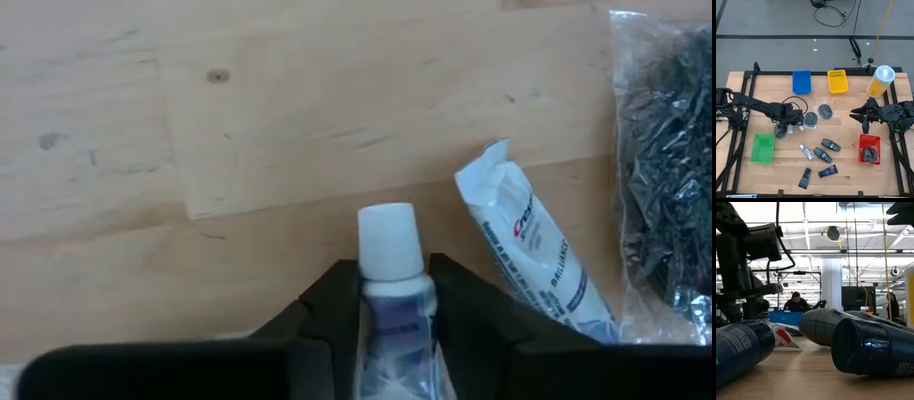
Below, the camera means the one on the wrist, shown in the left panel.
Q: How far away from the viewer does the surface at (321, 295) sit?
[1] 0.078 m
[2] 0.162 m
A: 1
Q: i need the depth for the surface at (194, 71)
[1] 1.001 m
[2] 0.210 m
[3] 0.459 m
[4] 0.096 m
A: 4
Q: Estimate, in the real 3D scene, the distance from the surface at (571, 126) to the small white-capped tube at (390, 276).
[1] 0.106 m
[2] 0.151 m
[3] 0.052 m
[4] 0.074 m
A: 4
